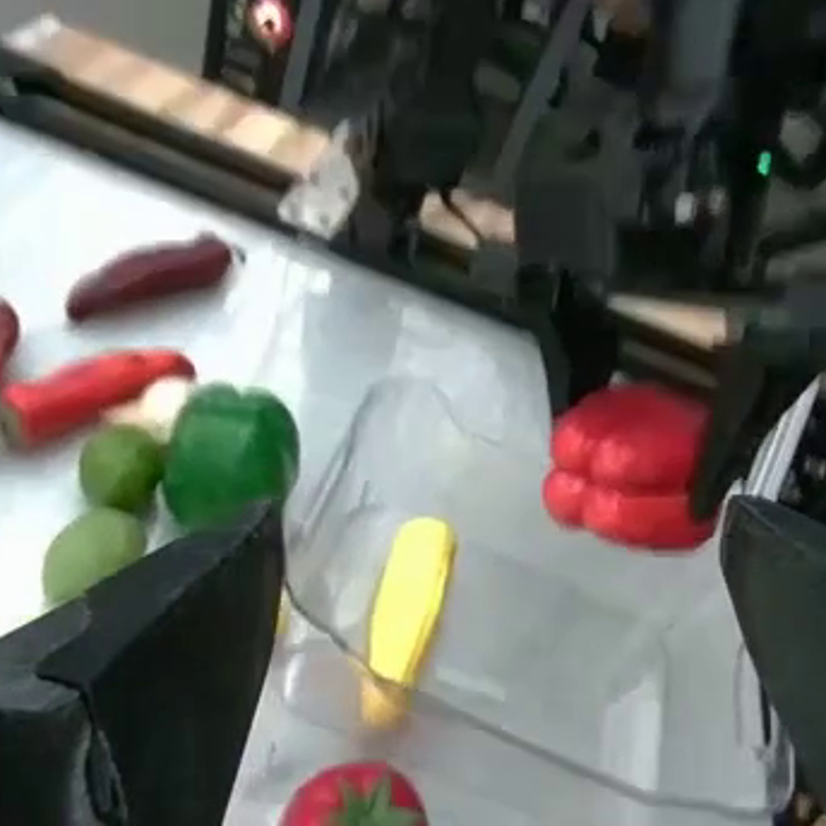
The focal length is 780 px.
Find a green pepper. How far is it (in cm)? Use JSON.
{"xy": [229, 452], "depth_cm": 41.2}
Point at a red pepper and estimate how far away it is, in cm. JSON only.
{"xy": [49, 406], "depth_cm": 44.9}
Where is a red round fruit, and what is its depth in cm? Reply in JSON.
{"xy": [358, 793], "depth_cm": 33.2}
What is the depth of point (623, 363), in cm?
70.5
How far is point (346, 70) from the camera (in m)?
2.325
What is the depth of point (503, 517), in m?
0.542
